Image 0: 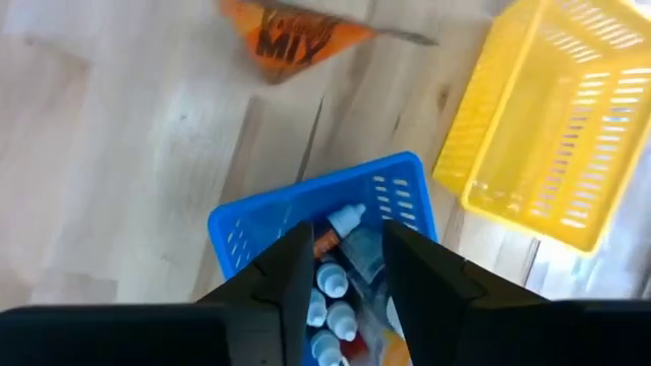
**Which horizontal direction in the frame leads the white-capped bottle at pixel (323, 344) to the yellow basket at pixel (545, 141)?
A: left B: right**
B: right

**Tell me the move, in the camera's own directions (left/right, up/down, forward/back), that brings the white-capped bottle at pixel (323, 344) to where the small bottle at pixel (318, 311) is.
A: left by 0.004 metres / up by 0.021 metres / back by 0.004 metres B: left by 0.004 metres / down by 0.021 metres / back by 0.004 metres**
A: left by 0.004 metres / up by 0.021 metres / back by 0.004 metres

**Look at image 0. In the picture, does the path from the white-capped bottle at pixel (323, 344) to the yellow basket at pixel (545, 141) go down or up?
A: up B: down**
A: up

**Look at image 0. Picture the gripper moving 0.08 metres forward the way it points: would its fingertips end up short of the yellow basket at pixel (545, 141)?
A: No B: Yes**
B: Yes

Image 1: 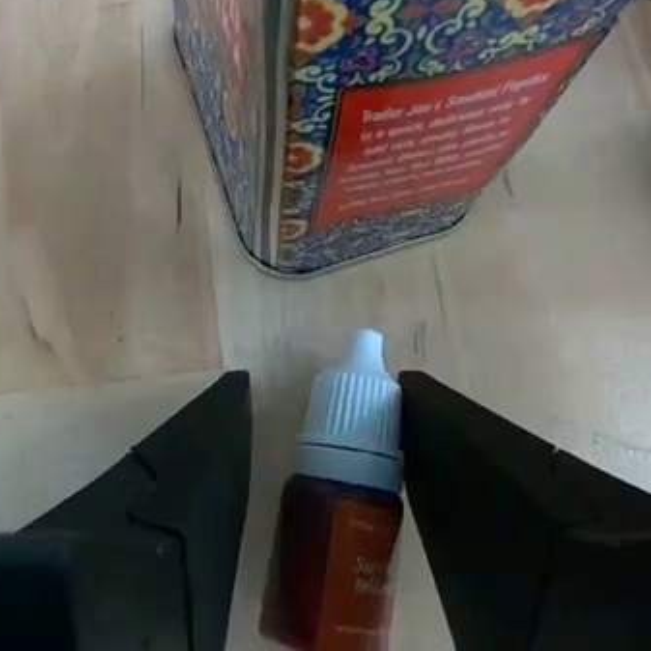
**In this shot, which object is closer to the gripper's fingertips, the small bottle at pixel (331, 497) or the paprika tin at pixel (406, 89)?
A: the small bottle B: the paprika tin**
A: the small bottle

